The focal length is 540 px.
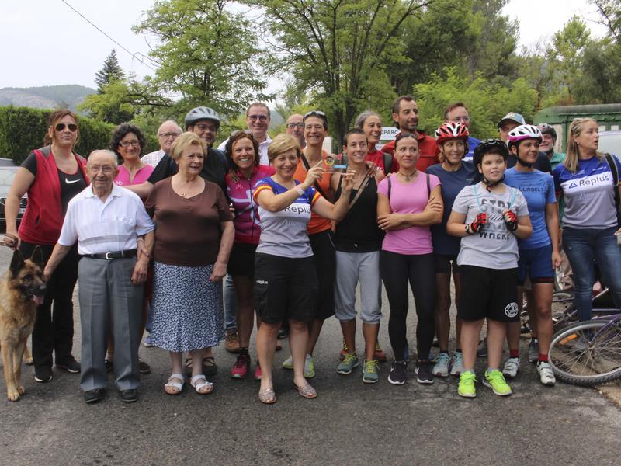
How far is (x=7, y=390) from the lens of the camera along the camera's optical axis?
4386 mm

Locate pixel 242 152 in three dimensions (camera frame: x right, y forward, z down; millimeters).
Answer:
(-579, 4639, -685)

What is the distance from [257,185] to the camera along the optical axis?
4.37 metres

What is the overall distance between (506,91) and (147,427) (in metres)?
20.7

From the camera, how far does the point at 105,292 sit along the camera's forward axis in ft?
14.2

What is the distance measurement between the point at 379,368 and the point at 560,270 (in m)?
2.41

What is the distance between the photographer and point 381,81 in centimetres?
2772

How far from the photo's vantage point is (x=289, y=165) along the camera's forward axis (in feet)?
14.1

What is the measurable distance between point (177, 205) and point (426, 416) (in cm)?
247

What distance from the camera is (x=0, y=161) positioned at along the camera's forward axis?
23274 millimetres

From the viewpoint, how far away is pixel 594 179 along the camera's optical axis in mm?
4814

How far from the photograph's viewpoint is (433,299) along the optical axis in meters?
4.57

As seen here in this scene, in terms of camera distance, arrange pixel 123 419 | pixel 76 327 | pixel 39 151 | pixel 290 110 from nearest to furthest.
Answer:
1. pixel 123 419
2. pixel 39 151
3. pixel 76 327
4. pixel 290 110

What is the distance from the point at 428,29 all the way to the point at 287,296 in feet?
101

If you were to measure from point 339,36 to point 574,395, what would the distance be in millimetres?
25229

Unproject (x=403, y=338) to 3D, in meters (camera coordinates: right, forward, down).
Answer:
(0.79, 4.67, 0.90)

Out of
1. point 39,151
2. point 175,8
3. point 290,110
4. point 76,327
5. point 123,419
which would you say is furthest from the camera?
point 290,110

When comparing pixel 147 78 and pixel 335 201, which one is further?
pixel 147 78

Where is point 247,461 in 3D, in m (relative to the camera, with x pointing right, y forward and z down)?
(-0.39, 3.34, 1.40)

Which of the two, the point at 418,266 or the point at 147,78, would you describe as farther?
the point at 147,78

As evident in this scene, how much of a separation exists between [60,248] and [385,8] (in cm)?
2577

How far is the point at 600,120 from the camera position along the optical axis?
560 inches

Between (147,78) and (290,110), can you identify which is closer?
(147,78)
